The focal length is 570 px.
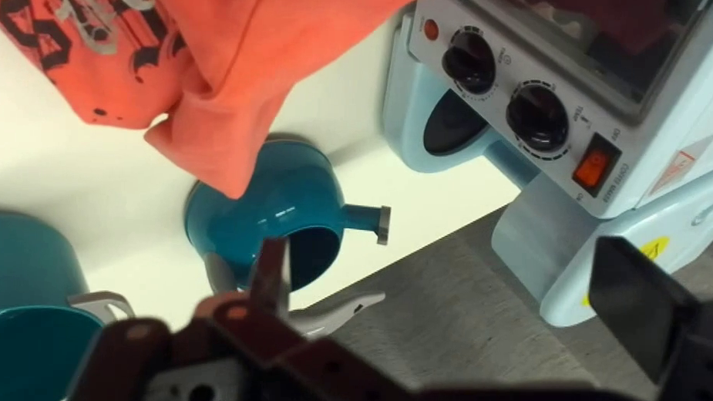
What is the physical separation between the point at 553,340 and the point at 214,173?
0.82 meters

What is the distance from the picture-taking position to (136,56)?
0.21 metres

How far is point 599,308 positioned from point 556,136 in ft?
0.53

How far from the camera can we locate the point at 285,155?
411 millimetres

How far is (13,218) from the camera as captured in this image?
0.33 metres

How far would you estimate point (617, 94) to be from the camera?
0.27 metres

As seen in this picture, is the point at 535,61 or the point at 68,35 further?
the point at 535,61

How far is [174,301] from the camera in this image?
1.623ft

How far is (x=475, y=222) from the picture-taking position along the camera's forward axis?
1.07m

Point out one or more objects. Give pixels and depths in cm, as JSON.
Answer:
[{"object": "teal kettle", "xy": [267, 178], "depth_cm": 39.7}, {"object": "cloth", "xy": [263, 0], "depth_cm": 17.6}]

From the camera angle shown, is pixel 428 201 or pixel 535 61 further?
pixel 428 201

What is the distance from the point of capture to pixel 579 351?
93.4 centimetres

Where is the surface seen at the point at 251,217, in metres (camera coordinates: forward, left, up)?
(0.390, 0.073, -0.012)

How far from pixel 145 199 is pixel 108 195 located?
28 mm

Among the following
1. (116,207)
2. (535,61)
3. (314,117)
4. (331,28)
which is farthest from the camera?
(314,117)

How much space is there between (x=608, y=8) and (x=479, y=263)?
757 mm

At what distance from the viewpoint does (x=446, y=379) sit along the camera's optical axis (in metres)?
0.89

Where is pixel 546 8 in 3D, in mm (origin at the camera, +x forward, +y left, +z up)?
(311, -103, 105)
